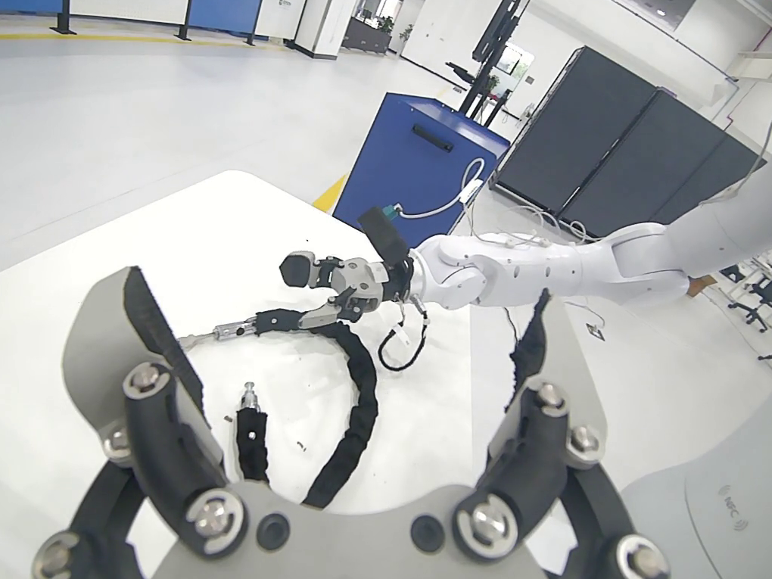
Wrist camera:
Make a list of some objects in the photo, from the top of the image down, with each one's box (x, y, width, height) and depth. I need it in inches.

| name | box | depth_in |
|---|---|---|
| dark grey partition panel | [493, 48, 162, 165] | 130.7 |
| dark grey partition panel | [560, 91, 173, 145] | 129.4 |
| blue metal cabinet | [334, 93, 175, 154] | 45.7 |
| dark grey partition panel | [652, 135, 105, 89] | 121.4 |

